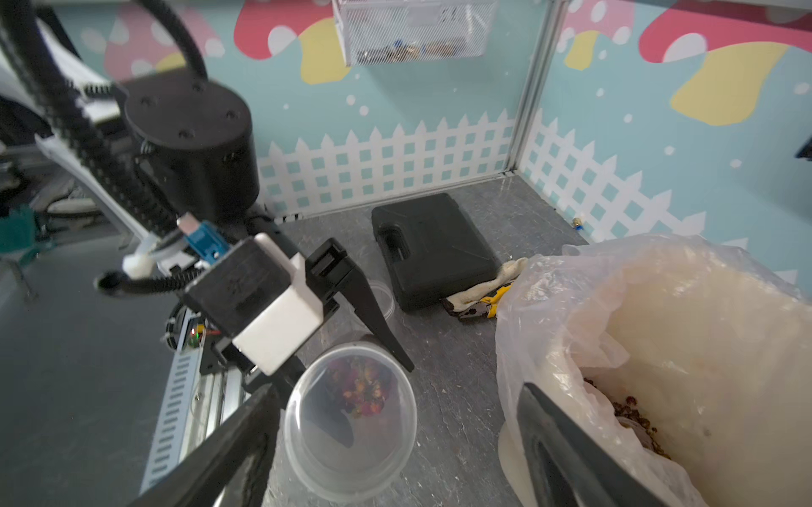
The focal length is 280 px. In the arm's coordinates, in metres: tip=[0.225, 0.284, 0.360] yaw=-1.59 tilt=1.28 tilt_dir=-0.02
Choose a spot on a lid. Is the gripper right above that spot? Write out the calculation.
Lid: pixel (349, 421)
Going straight down, the gripper lands at: (400, 436)
Offset right in the picture: about -0.021 m
Offset up in the picture: about 0.004 m
Picture right, in the arm's axes = (cos(yaw), sin(yaw)) = (cos(-1.59), sin(-1.59)) = (-0.019, -1.000)
Picture up, in the arm's axes = (-sin(yaw), cos(yaw)) = (1.000, -0.019)
Move = offset right * picture right + offset up * picture up = -0.021 * (-0.019, -1.000) + 0.004 * (1.000, -0.019) = (0.004, 0.021) m
New position = tip + move = (0.225, 0.284) + (0.004, 0.021) = (0.229, 0.305) m
Distance to move = sqrt(0.004^2 + 0.021^2) = 0.021 m
Lined up (within 0.02 m)? 0.021 >= 0.02, so no
